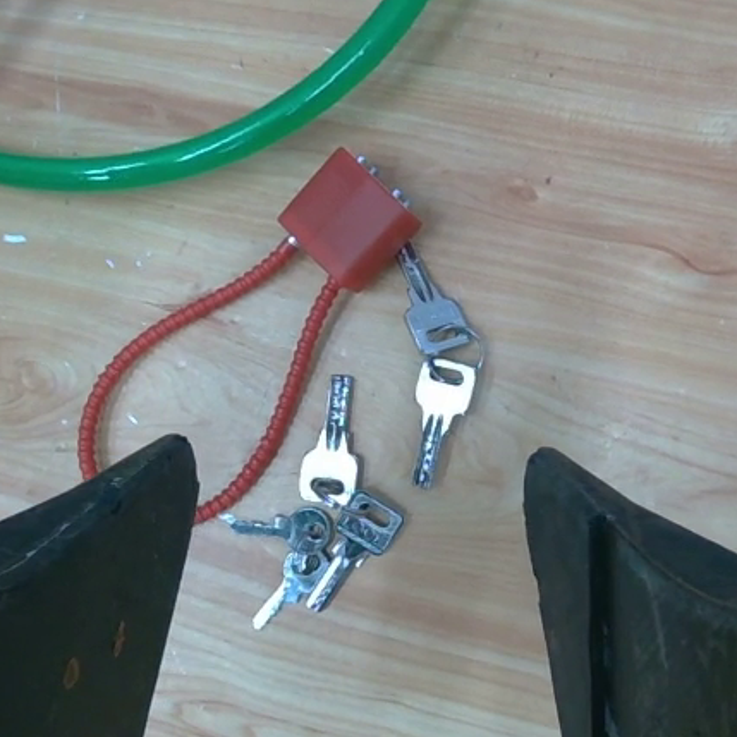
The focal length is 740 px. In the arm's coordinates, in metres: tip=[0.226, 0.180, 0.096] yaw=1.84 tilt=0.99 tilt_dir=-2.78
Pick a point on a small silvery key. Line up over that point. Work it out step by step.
Small silvery key: pixel (370, 523)
Going straight down, the gripper lands at: (408, 451)
Error right in the image ≈ -0.012 m
Error up in the image ≈ -0.022 m
Image right, in the arm's axes = (cos(yaw), sin(yaw)) = (cos(1.84), sin(1.84)) = (-0.266, 0.964)
Image up, in the arm's axes = (-sin(yaw), cos(yaw)) = (-0.964, -0.266)
Move = error right × image right + error up × image up = -0.012 × (-0.266, 0.964) + (-0.022) × (-0.964, -0.266) = (0.024, -0.006) m
New position = tip + move = (0.226, 0.180) + (0.024, -0.006) = (0.250, 0.174) m
Distance to move = √(0.024² + (-0.006)²) = 0.025 m
Lined up before moving (within 0.02 m)? 0.025 ≥ 0.02, so no
